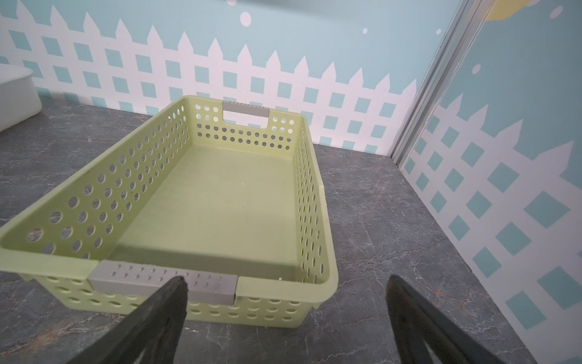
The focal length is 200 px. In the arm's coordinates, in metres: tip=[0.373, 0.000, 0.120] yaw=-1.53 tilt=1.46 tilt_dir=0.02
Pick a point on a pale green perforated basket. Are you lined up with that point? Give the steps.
Pale green perforated basket: pixel (203, 195)
Spot straight below the gripper: below the picture
Error right in the picture ≈ -0.095 m
Error up in the picture ≈ 0.170 m
Picture right, in the arm's axes = (cos(yaw), sin(yaw)) = (cos(-1.53), sin(-1.53)) = (0.041, -0.999)
Picture up, in the arm's axes = (-sin(yaw), cos(yaw)) = (0.999, 0.041)
Move = error right × picture right + error up × picture up = -0.095 × (0.041, -0.999) + 0.170 × (0.999, 0.041) = (0.166, 0.102) m
Target = tip + move = (0.373, 0.000) + (0.166, 0.102) = (0.539, 0.102) m
Length of the move = √(0.166² + 0.102²) = 0.195 m
Lined up (within 0.02 m)? 0.195 ≥ 0.02, so no
